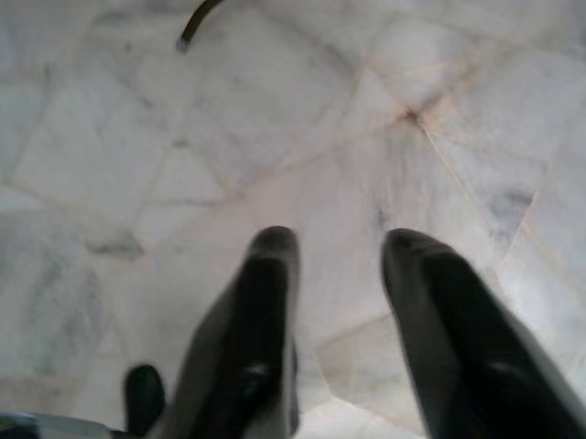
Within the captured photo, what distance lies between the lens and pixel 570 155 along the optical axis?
0.683 meters

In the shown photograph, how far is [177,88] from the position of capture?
2.703 ft

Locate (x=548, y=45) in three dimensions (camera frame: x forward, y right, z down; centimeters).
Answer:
(78.1, 54.5, -37.2)

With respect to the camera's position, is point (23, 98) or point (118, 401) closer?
point (118, 401)

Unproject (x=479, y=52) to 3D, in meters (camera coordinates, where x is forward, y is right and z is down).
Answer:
(0.773, 0.393, -0.353)

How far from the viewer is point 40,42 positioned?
0.878 m

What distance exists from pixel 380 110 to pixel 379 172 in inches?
5.29

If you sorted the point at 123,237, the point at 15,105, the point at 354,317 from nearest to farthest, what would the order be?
1. the point at 354,317
2. the point at 123,237
3. the point at 15,105

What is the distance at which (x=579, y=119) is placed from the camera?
2.321ft

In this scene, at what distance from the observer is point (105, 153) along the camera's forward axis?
811 mm

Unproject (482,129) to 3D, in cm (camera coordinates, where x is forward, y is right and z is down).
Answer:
(71.2, 36.8, -17.4)

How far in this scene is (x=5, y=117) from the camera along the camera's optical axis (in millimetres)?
857

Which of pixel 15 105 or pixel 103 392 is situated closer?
pixel 103 392

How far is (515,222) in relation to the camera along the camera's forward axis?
0.662 m

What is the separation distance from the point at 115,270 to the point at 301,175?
1.340 feet

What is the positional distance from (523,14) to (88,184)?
3.349ft

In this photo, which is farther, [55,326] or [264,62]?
[264,62]

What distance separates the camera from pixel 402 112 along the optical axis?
0.735 metres

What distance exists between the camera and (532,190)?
672 mm

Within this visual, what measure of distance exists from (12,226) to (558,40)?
1.238m

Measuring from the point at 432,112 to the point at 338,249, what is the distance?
33.5cm

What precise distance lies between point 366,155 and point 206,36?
474 mm

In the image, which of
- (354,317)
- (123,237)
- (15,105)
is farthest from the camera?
(15,105)
